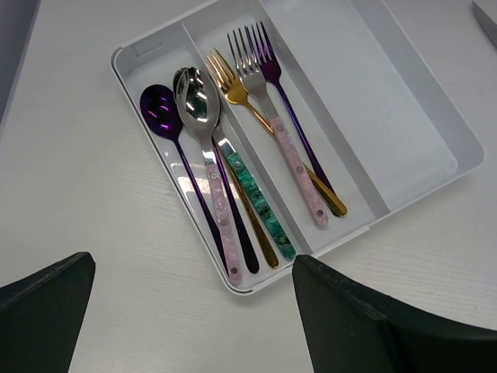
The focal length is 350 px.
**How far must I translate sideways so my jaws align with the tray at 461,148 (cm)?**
Something like 25.0 cm right.

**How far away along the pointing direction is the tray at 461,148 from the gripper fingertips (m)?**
Something like 0.186 m.

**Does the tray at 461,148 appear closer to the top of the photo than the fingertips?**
Yes.

